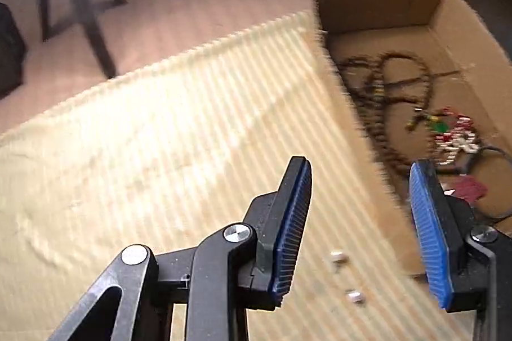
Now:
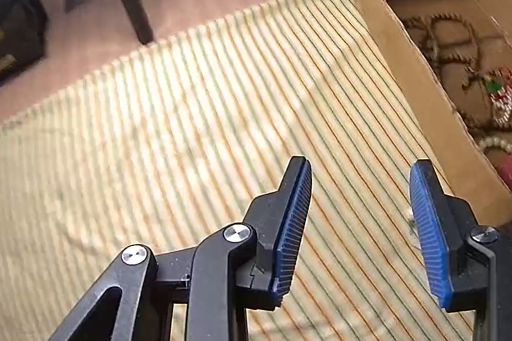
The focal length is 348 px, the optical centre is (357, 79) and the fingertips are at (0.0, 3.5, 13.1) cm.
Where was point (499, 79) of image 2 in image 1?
[447, 119]
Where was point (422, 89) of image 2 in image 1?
[351, 133]
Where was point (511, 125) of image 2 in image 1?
[454, 168]
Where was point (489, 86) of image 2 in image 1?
[435, 127]
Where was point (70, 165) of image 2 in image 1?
[38, 188]
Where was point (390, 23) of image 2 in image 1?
[325, 66]
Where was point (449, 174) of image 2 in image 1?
[380, 217]
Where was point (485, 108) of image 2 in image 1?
[429, 150]
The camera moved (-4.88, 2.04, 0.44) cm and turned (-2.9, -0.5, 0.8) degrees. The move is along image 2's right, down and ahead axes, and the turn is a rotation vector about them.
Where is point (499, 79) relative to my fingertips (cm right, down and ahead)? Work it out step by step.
Match in image 1: (447, 119)
Lens distortion: too large to triangulate
Depth by eye ≈ 31.6 cm
Right of the camera ≈ 13.7 cm
Down from the camera ≈ 0.0 cm
Offset = (right, down, depth) - fingertips = (13.7, 0.0, 31.6) - (0.0, 3.5, 13.1) = (13.7, -3.5, 18.5) cm
Between the fingers? no
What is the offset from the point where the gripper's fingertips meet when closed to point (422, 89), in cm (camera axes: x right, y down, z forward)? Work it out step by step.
Match in image 1: (351, 133)
Lens distortion: small
Corrected for the turn = (351, 133) rotated by (2.9, 0.5, -0.8) degrees = (355, 115)
Disparity in x = 355 - 422 = -67 px
Pixels from centre = 355 - 357 = -2 px
Depth = (focal length · move right - pixels from centre · move ahead) / disparity = (348 · (-4.88) - (-2) · 0.44) / (-67) = (-1698.24 - (-0.88)) / (-67) = -1697.36 / (-67) = 25.3 cm
Right of the camera = (x - centre x) · depth / focal length = (422 - 357) · 25.3 / 348 = 4.7 cm
Down from the camera = (y - centre y) · depth / focal length = (89 - 79) · 25.3 / 348 = 0.7 cm
Offset = (right, down, depth) - fingertips = (4.7, 0.7, 25.3) - (0.0, 3.5, 13.1) = (4.7, -2.8, 12.2) cm
Between the fingers? no
